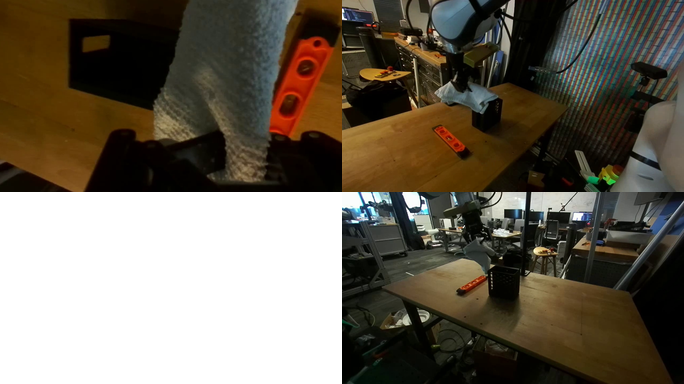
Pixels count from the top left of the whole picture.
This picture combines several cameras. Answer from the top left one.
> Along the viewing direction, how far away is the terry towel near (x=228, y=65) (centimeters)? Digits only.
12.9
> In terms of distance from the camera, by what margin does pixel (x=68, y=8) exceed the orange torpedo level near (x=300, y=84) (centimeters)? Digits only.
8.0
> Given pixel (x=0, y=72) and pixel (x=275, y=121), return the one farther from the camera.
pixel (x=0, y=72)
